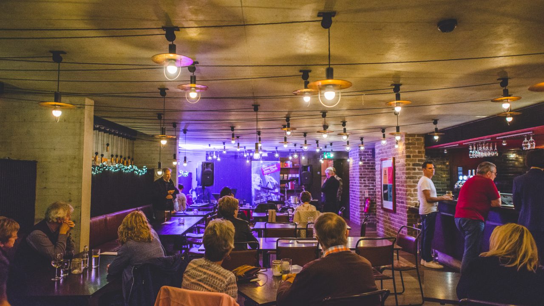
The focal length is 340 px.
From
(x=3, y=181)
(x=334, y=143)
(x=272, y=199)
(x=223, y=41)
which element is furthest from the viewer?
(x=272, y=199)

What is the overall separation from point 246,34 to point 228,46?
350 millimetres

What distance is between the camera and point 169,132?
9.92 meters

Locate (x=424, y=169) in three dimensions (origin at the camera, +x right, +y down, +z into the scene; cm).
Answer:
(285, 30, 637)

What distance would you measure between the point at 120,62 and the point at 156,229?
2.75m

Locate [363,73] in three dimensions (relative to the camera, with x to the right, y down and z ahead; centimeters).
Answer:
(113, -98, 423)

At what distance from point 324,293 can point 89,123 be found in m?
5.12

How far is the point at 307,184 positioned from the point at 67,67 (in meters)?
11.2

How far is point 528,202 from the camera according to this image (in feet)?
13.0

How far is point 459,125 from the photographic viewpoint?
8.02 m

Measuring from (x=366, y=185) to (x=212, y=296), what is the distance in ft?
37.4

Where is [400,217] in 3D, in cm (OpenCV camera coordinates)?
(345, 174, 919)

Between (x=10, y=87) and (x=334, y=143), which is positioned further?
(x=334, y=143)

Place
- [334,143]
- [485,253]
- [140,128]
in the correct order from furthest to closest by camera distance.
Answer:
[334,143] → [140,128] → [485,253]

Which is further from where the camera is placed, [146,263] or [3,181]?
[3,181]

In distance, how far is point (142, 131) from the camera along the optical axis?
966 cm

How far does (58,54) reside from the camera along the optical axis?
3.62 meters

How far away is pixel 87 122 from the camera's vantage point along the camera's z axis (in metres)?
5.58

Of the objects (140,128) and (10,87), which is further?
(140,128)

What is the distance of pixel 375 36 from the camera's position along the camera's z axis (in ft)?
10.2

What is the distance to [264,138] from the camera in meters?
11.6

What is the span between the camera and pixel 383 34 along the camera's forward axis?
10.1ft

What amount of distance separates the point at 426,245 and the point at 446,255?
51 cm
